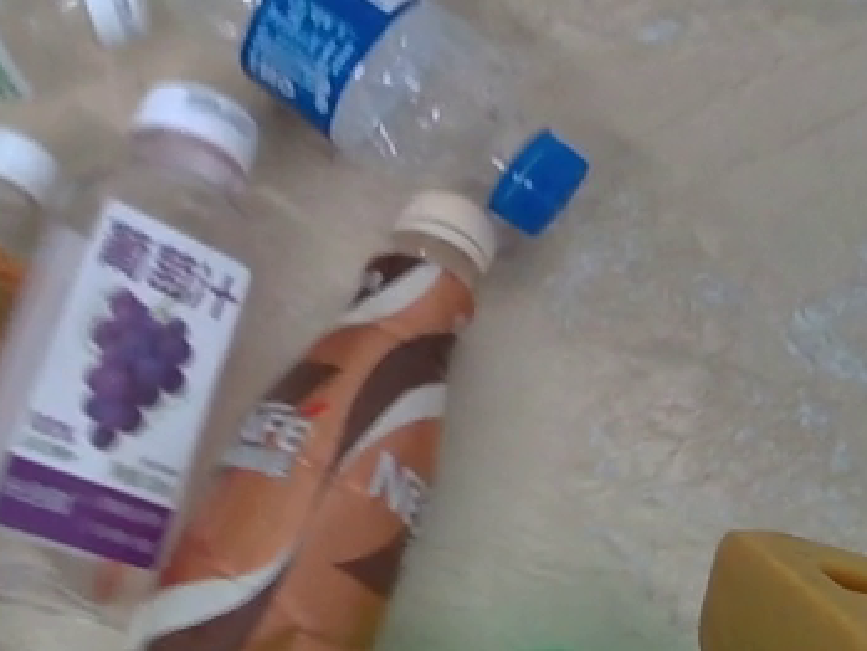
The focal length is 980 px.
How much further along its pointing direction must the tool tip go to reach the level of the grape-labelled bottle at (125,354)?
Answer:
Roughly 161 millimeters
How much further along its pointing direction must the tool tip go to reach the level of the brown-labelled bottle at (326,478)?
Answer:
Roughly 127 millimeters
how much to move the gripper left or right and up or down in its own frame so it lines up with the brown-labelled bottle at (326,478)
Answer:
Right 6 millimeters, then down 100 millimeters
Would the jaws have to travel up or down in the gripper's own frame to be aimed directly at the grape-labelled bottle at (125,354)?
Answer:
Down
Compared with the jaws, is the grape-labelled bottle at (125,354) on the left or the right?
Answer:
Left
